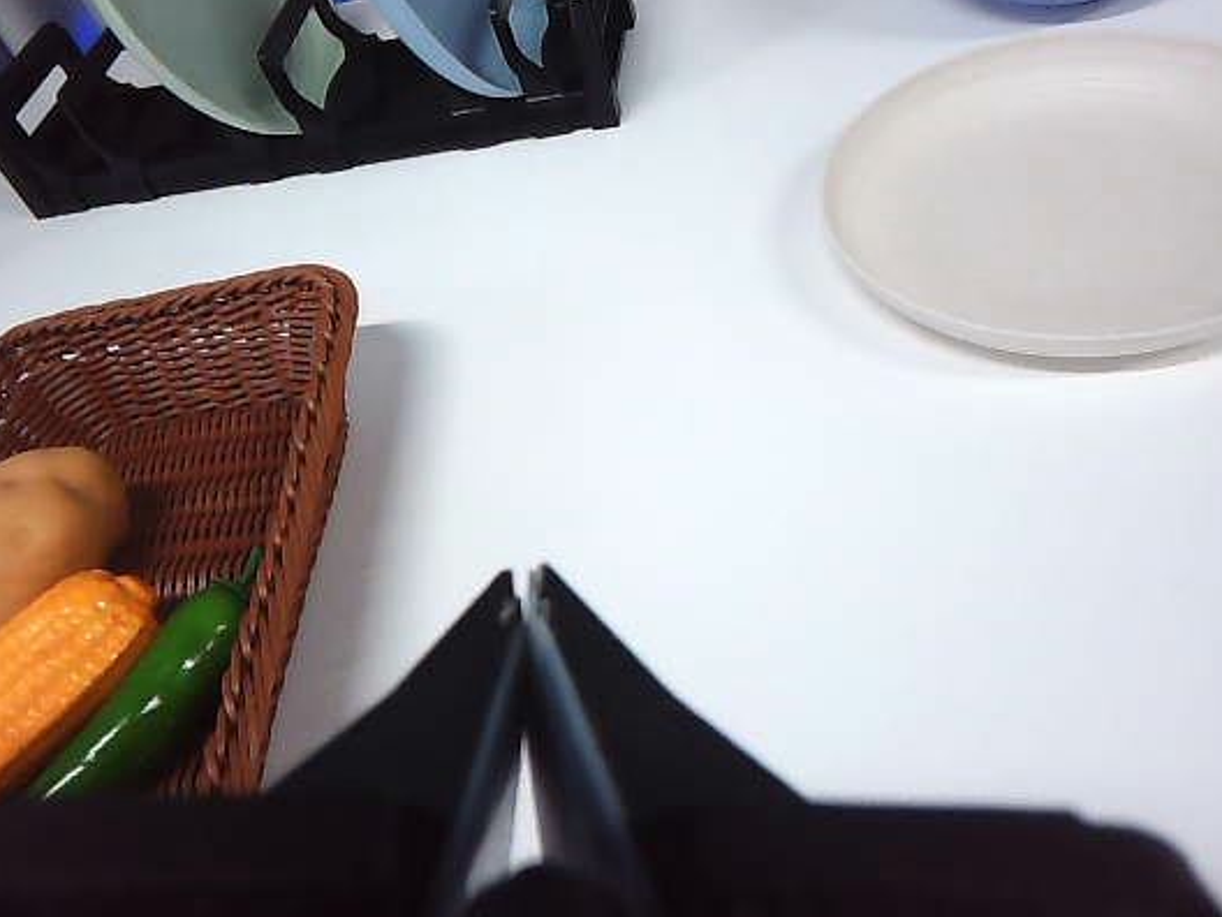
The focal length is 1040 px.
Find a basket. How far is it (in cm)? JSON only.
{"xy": [258, 339], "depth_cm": 47.4}
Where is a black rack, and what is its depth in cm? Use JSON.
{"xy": [343, 103], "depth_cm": 64.2}
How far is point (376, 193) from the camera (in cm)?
61.1
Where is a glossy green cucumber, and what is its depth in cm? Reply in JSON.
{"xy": [151, 698], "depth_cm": 35.4}
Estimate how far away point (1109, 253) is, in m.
0.42
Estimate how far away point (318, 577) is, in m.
0.43
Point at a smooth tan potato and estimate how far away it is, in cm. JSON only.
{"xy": [19, 545], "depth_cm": 38.7}
